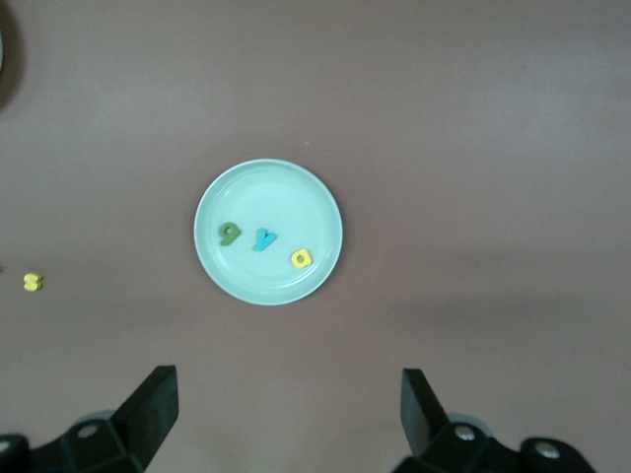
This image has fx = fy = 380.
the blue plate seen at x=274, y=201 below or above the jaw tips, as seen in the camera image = above
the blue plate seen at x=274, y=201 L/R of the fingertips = left
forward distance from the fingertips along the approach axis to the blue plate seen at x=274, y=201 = 0.367 m
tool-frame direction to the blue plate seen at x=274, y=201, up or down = up
